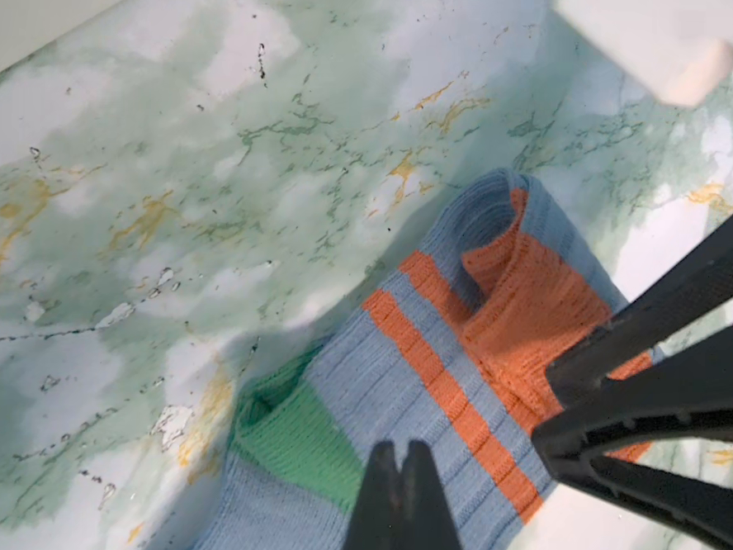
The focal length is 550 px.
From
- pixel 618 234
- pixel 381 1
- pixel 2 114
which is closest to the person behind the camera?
pixel 2 114

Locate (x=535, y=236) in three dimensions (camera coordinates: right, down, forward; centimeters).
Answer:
(5.8, -1.3, 18.8)

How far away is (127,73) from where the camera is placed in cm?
17.8

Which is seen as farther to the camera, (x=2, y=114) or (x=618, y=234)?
(x=618, y=234)

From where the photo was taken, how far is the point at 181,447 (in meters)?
0.189

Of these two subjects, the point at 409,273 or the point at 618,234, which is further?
the point at 618,234

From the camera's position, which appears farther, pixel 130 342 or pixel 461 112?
pixel 461 112

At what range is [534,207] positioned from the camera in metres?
0.189

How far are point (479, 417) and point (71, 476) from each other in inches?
5.05

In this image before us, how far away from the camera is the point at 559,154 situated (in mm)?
221

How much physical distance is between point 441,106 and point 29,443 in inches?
6.56

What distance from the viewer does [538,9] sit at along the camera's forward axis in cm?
21.8

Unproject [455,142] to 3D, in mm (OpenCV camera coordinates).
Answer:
(35, -49, 210)

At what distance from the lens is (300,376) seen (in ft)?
0.600

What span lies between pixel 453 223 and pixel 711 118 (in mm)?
144

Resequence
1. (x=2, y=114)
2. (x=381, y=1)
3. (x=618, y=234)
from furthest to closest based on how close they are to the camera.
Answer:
(x=618, y=234), (x=381, y=1), (x=2, y=114)

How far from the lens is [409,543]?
0.255ft

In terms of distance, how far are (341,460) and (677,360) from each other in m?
0.102

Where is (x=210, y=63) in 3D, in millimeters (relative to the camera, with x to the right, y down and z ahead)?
(-54, -69, 185)

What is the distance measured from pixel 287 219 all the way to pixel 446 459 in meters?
0.093

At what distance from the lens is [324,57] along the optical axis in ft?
0.639

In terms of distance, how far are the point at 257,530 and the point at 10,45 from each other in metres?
0.151

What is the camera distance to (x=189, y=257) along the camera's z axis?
187 millimetres
